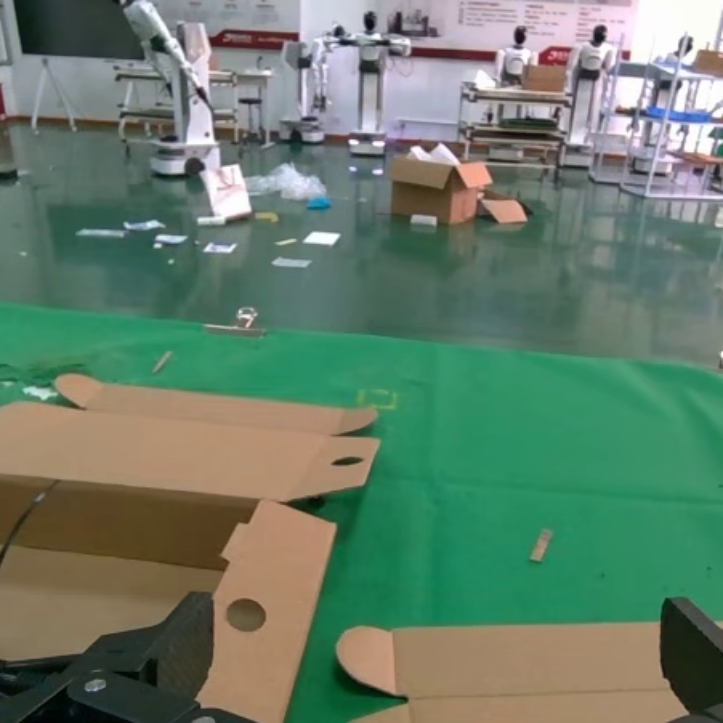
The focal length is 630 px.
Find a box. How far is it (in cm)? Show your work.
Location: (440, 189)
Opposite edges: (393, 188), (478, 195)
Apparent size = √((478 - 393)² + (195 - 188)²) = 85 px
Real size ≈ 56.3 cm
Depth = focal length × real size / apparent size = 630 × 56.3 / 85 = 417.3 cm
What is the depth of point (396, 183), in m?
4.20
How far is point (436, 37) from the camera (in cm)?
542.3
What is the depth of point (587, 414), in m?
0.62
